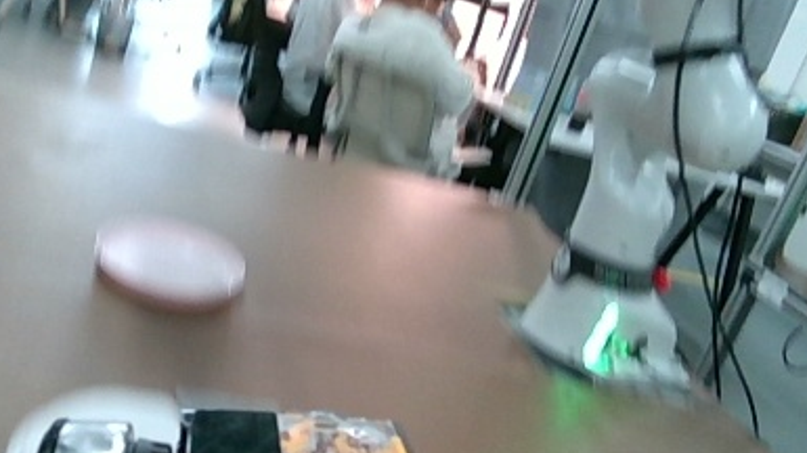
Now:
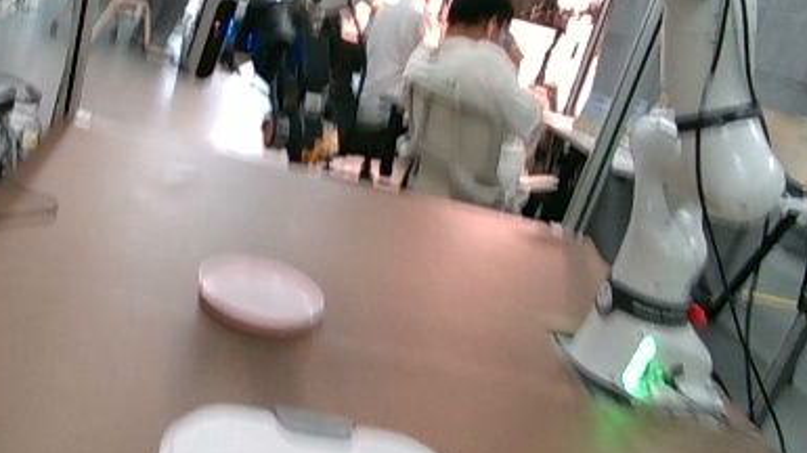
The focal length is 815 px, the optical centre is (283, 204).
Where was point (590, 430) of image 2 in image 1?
[546, 410]
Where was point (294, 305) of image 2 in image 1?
[210, 273]
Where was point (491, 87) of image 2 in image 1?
[424, 57]
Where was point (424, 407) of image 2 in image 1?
[362, 389]
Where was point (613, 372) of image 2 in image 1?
[572, 344]
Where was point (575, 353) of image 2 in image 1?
[528, 325]
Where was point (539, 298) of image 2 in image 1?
[483, 268]
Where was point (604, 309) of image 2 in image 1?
[561, 275]
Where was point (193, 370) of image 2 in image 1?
[80, 349]
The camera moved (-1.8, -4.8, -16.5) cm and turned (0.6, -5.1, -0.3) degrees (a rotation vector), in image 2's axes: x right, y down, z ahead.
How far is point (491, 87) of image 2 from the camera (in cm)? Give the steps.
In image 1: (424, 57)
Lens distortion: small
Corrected for the turn = (424, 57) rotated by (-0.6, 5.1, 0.3) degrees = (501, 64)
Parallax in y = 64 - 87 = -23 px
Pixels from centre = 64 - 204 = -140 px
Depth = (focal length * move down - pixels from centre * move ahead) / parallax = (815 * (-4.8) - (-140) * (-16.5)) / (-23) = (-3912 - 2310) / (-23) = -6222 / (-23) = 270.5 cm
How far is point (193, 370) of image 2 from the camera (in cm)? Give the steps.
In image 1: (80, 349)
Lens distortion: small
Corrected for the turn = (80, 349) rotated by (-0.6, 5.1, 0.3) degrees = (155, 354)
Parallax in x = 155 - 193 = -38 px
Pixels from centre = 155 - 283 = -128 px
Depth = (focal length * move right - pixels from centre * move ahead) / parallax = (815 * (-1.8) - (-128) * (-16.5)) / (-38) = (-1467 - 2112) / (-38) = -3579 / (-38) = 94.2 cm
